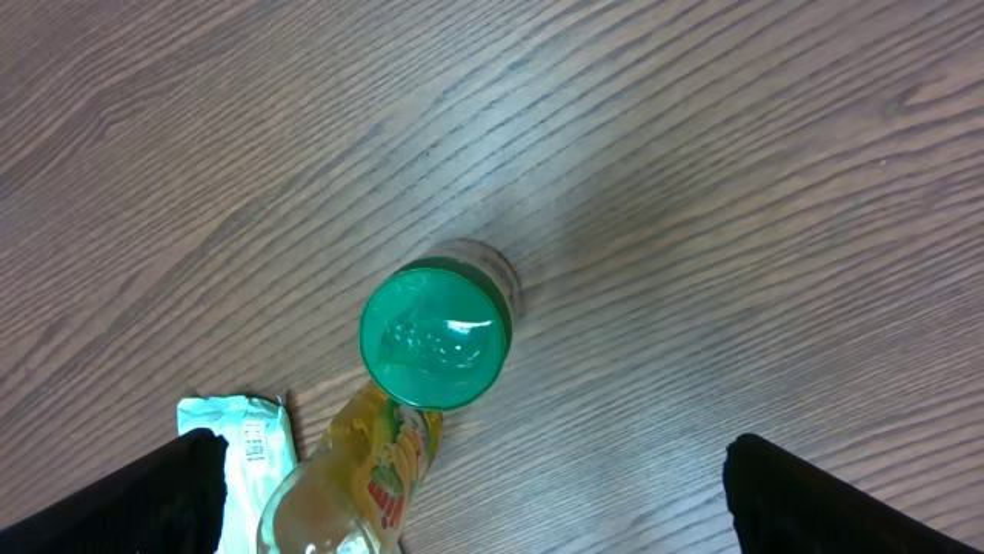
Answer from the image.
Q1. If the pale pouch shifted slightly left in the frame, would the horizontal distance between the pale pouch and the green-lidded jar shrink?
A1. No

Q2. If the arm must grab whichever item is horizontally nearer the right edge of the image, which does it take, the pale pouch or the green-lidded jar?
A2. The green-lidded jar

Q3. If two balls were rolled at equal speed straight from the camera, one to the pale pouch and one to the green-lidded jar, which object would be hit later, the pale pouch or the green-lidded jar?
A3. The pale pouch

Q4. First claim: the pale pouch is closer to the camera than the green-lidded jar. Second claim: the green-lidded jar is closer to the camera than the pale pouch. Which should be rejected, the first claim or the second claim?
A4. The first claim

